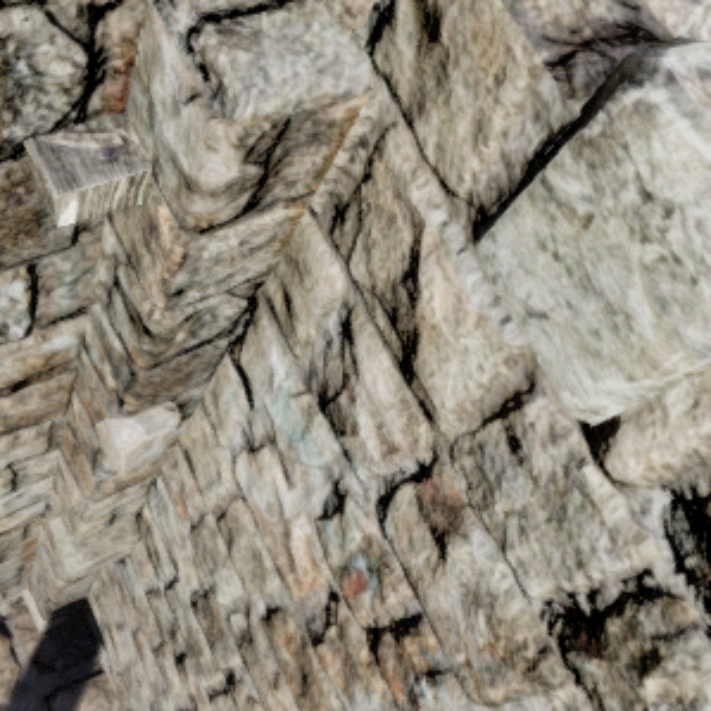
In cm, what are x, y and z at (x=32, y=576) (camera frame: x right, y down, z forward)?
(-263, 179, 587)

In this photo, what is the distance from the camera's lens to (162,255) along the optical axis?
70.9 inches

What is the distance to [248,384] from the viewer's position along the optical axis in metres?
2.46

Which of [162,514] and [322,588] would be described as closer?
[322,588]

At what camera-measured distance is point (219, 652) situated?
3.61 meters

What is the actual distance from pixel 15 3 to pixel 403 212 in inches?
33.1

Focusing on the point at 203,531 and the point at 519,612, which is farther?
the point at 203,531

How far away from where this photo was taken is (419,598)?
6.63 ft

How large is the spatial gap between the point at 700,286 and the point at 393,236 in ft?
2.28

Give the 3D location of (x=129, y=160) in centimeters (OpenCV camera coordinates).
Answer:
(-52, -44, 167)

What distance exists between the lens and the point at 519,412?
4.97 ft

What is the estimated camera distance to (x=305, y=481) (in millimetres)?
2346

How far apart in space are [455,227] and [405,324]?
29 centimetres

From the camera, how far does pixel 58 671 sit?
6.54 metres

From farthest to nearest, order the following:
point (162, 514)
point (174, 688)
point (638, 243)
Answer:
1. point (174, 688)
2. point (162, 514)
3. point (638, 243)

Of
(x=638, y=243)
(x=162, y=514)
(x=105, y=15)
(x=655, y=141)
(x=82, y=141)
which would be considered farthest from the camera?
(x=162, y=514)

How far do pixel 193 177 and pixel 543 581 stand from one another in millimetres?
1093

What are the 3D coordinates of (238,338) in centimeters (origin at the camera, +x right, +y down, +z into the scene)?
(-39, -5, 242)

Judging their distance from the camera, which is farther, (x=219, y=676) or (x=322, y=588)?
(x=219, y=676)

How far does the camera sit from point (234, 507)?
2913 millimetres

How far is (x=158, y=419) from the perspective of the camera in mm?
2618

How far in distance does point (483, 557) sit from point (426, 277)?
64cm

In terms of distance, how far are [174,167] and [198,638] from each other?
9.60ft
